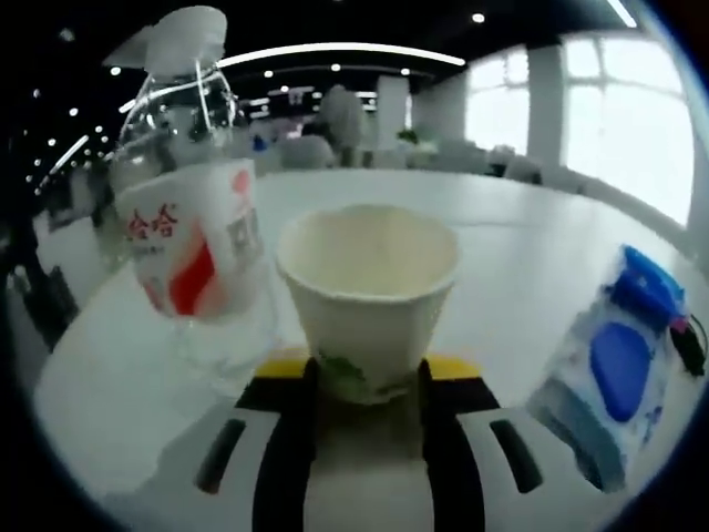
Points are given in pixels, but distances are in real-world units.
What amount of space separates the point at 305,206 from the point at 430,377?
372 millimetres

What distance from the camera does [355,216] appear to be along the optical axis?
107 mm

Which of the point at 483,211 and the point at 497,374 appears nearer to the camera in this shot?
the point at 497,374

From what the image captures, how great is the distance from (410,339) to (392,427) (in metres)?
0.060

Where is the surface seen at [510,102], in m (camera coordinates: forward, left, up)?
(2.317, -2.106, 2.268)

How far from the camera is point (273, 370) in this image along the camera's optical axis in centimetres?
8.9

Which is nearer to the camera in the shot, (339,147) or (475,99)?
(339,147)

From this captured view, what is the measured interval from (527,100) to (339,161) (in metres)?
2.550

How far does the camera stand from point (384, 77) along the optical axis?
4.174 meters

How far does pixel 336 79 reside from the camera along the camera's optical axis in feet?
13.645

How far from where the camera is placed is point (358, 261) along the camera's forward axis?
11.1 centimetres

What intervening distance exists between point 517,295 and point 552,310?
39 millimetres

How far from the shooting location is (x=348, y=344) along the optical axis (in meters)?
0.068

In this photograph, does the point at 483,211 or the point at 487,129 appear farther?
the point at 487,129

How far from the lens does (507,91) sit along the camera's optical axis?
2.269 metres

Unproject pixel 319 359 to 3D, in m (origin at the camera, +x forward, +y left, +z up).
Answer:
(0.085, 0.017, -0.039)

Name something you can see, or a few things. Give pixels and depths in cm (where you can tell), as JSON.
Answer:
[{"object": "white paper cup", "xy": [368, 283], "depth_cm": 11.2}, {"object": "clear water bottle", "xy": [188, 222]}]

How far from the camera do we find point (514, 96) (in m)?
2.190
